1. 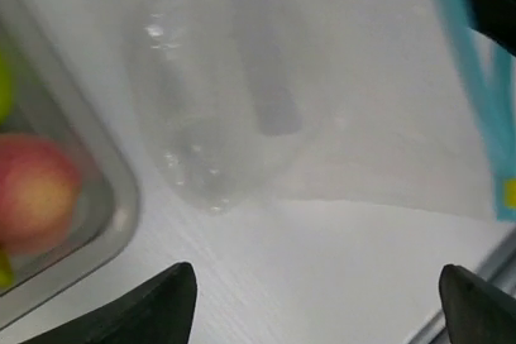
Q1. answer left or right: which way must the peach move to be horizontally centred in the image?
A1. right

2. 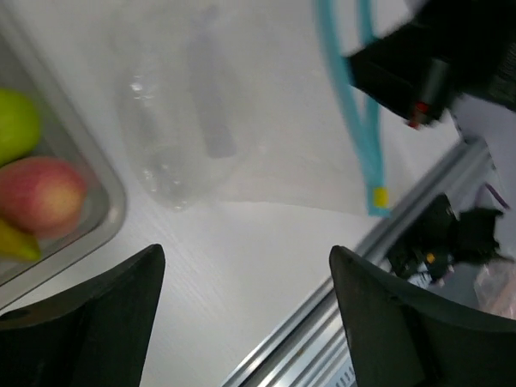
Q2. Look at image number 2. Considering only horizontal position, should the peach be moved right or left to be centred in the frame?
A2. right

